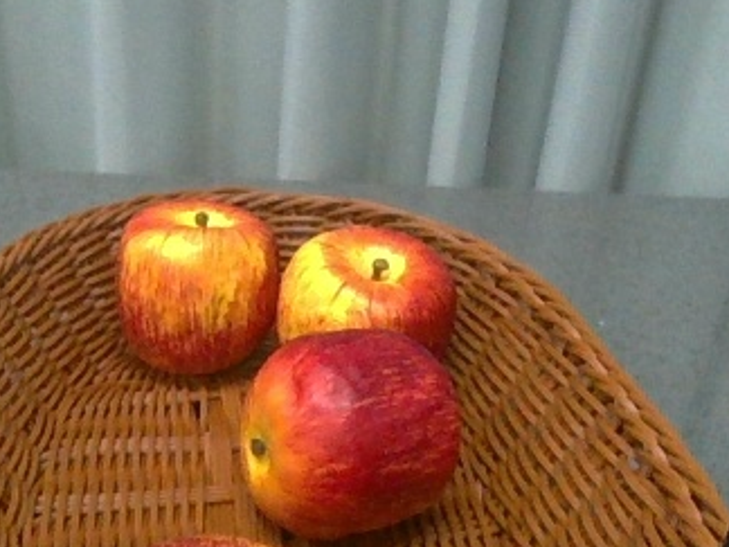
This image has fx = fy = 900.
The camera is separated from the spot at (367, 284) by 34.2 cm.
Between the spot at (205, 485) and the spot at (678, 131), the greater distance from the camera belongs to the spot at (678, 131).
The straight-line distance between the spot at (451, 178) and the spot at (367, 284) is 35.3 cm.
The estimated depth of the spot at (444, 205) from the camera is 64.5 cm.
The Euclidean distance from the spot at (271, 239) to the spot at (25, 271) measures 10.4 cm.
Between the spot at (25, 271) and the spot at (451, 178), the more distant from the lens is the spot at (451, 178).
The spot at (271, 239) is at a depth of 37.5 cm.
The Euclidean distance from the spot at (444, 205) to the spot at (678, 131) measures 18.8 cm.
